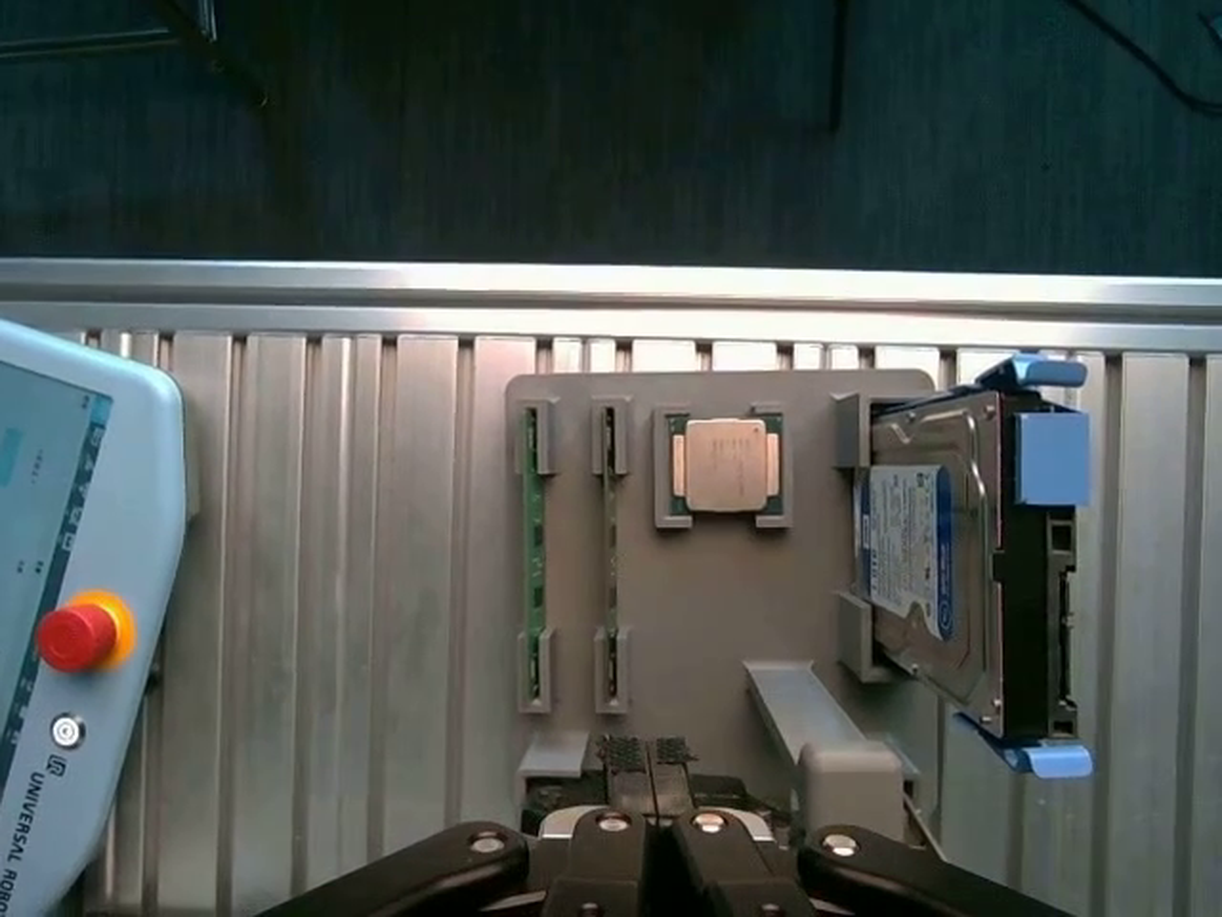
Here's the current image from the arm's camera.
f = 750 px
- If the photo is trimmed a little at a time from the top, which of the red stop button at (79, 635) or the square silver processor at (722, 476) gets cut off first?
= the square silver processor
- Suppose the hard drive is moved to where the square silver processor now sits. Which way does it go in the image, left or right?
= left
- Which of the two gets the larger horizontal pixel coordinate, the red stop button at (79, 635) or the hard drive?
= the hard drive
- Should a centred tool travel away from or towards the left side of the frame to grab the red stop button at (79, 635)?
= towards
